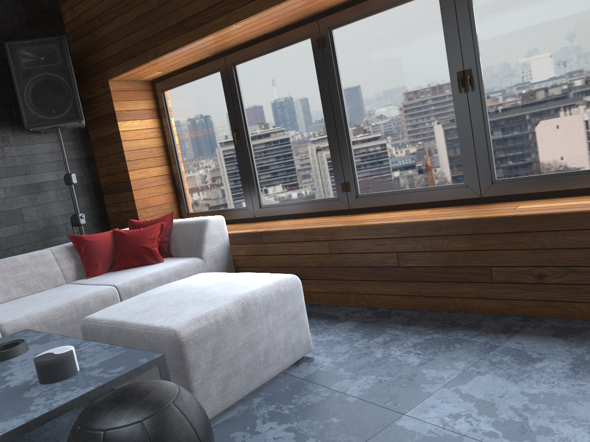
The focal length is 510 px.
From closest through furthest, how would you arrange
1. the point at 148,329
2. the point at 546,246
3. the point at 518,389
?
1. the point at 518,389
2. the point at 148,329
3. the point at 546,246

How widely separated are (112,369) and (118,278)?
5.77 feet

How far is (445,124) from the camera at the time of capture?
3161mm

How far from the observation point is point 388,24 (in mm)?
3256

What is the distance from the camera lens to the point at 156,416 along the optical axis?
1303 millimetres

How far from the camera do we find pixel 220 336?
2131 millimetres

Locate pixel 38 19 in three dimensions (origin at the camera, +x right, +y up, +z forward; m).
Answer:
(-2.27, 1.78, 4.53)

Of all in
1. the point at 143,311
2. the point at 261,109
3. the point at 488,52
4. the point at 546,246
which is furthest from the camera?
the point at 261,109

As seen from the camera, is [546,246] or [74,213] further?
[74,213]

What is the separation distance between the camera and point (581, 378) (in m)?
1.93

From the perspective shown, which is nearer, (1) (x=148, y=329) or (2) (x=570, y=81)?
(1) (x=148, y=329)

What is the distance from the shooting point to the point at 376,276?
3.14 metres

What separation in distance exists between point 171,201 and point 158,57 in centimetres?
142

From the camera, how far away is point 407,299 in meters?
3.04

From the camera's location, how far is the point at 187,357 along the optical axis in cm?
200

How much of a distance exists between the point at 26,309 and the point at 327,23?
2618mm

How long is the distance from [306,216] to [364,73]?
3.83 ft

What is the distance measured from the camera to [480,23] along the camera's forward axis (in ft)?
9.56

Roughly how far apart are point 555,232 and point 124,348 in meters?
2.01

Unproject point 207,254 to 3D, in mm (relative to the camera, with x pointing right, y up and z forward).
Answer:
(-633, -251, 3684)

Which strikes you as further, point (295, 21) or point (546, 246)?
point (295, 21)

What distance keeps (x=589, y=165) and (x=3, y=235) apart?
167 inches

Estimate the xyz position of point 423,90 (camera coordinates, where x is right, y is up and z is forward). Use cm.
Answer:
(80, 82, 320)
